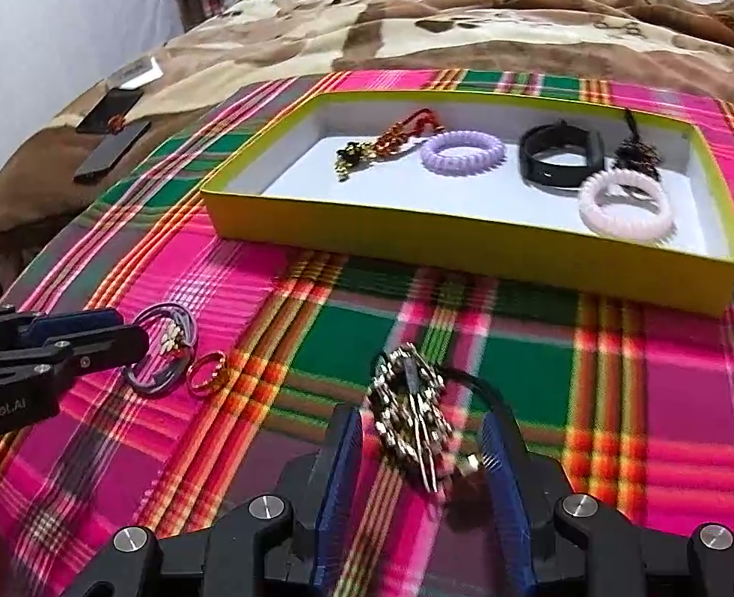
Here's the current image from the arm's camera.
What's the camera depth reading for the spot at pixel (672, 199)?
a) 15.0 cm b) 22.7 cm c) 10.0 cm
b
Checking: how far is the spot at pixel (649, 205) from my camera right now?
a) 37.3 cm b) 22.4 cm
b
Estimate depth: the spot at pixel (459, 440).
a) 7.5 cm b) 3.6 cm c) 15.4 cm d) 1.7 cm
c
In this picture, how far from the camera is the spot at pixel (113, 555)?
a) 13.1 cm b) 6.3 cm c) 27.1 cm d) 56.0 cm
b
